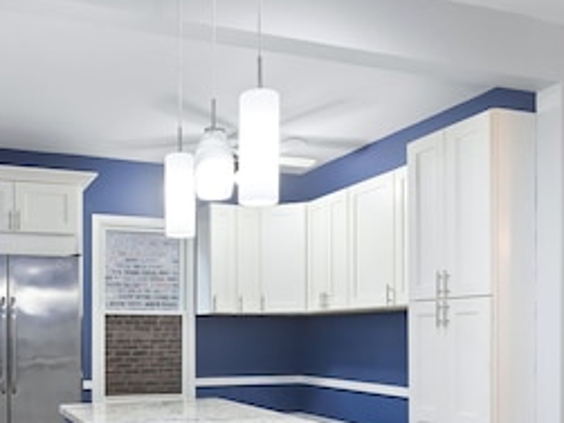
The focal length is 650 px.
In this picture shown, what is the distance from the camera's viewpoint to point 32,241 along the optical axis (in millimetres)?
4384

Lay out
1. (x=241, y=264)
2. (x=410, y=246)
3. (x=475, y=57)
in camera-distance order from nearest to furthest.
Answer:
(x=475, y=57) < (x=410, y=246) < (x=241, y=264)

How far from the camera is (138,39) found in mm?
3294

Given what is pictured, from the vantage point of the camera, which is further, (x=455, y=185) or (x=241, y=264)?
(x=241, y=264)

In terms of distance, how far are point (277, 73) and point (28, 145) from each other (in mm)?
2140

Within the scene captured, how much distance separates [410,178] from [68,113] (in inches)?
85.9

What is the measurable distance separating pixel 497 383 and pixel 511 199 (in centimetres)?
90

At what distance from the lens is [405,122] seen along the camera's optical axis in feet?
15.5

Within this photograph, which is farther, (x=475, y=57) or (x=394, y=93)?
(x=394, y=93)

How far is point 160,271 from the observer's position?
5240 mm

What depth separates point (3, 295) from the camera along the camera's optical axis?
13.7 feet

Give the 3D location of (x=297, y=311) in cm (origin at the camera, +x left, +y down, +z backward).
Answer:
(-10, 80, -513)

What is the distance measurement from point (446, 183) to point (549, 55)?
73 cm

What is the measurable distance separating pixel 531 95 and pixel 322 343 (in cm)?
259

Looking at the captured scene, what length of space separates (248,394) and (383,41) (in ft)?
11.3

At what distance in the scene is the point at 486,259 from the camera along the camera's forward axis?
134 inches

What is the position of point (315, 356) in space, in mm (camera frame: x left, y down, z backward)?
(-268, 1259, -5590)

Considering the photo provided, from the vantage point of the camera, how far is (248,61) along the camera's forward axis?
3.61 meters

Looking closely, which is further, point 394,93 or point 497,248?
point 394,93

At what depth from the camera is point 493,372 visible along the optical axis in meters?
3.29

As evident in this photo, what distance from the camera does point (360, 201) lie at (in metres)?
4.68

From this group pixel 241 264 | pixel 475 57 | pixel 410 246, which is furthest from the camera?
pixel 241 264

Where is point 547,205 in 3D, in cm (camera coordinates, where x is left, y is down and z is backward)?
(-125, 1, -349)
